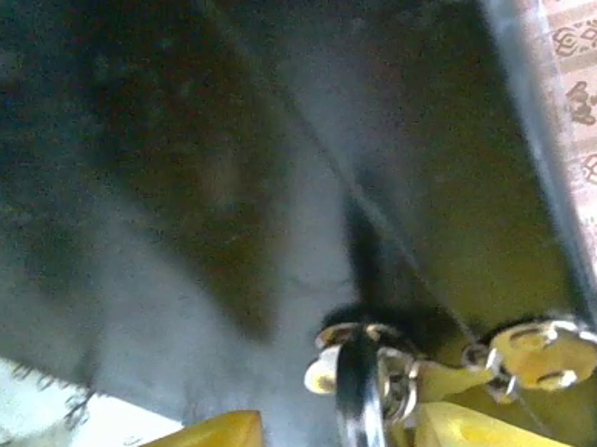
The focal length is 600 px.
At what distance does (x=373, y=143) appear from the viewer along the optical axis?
5.6cm

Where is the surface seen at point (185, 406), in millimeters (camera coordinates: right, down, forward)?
(-22, 35, 118)

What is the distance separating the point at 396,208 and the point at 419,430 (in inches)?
1.67

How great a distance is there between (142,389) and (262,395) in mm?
22

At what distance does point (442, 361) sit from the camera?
0.093m

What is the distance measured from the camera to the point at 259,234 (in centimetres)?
6.9

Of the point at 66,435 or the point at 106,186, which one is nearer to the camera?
the point at 106,186

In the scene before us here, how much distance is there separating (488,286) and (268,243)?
29mm

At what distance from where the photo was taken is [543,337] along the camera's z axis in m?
0.084

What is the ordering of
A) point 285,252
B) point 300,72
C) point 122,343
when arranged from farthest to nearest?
point 122,343 → point 285,252 → point 300,72

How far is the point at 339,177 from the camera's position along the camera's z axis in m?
0.061

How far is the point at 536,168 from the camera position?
0.059 meters

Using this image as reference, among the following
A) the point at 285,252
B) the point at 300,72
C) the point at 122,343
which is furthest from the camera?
the point at 122,343

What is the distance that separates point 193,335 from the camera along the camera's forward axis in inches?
3.61

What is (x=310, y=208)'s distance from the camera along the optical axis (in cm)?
6.5

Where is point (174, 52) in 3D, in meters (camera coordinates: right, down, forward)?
(-0.010, -0.014, 0.049)

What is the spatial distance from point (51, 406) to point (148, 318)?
0.029 m

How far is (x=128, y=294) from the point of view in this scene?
0.266 feet

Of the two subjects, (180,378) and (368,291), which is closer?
(368,291)

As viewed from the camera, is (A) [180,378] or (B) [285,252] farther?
(A) [180,378]

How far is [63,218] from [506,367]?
0.211 feet

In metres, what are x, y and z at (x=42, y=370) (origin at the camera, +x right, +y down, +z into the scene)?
(-0.042, 0.024, 0.100)

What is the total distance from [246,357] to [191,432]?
1.7 centimetres
